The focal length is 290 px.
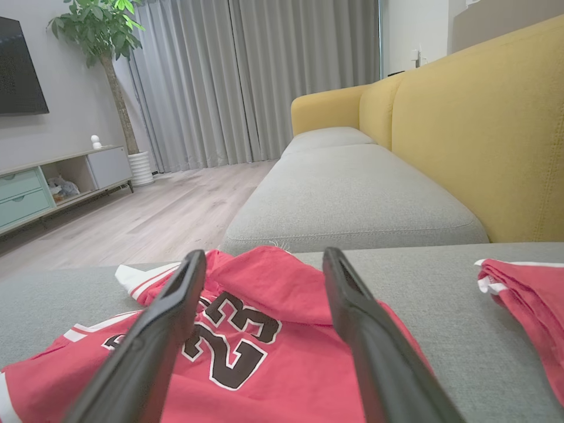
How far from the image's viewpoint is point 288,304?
249 millimetres

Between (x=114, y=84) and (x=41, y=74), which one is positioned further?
(x=114, y=84)

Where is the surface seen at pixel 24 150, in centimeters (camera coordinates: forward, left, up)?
(216.8, 205.3, 49.5)

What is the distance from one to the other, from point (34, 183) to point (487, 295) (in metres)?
2.55

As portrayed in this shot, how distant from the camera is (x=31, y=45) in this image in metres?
2.33

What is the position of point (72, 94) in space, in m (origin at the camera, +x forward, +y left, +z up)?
(2.702, 2.017, 1.137)

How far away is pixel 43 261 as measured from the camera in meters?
1.51

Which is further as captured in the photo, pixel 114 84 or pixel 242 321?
pixel 114 84

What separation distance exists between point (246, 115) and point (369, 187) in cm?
313.5

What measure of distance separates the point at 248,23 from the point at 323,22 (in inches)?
32.11

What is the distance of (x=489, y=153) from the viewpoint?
617mm

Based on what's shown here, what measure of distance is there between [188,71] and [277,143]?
1360mm

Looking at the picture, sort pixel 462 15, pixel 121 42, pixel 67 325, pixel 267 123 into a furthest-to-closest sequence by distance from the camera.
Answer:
pixel 267 123, pixel 121 42, pixel 462 15, pixel 67 325

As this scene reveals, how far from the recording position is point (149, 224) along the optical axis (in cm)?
189.0

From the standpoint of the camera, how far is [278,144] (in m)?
3.67

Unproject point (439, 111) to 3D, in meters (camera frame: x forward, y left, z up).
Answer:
(0.887, -0.454, 0.288)

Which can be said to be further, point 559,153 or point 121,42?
point 121,42

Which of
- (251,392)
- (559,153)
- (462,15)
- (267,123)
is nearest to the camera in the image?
(251,392)

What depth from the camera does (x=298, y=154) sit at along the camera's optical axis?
1479 millimetres

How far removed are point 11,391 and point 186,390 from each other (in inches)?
5.02

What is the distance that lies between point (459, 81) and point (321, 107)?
2.02 m

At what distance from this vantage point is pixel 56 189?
2235 mm

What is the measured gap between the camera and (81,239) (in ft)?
5.85
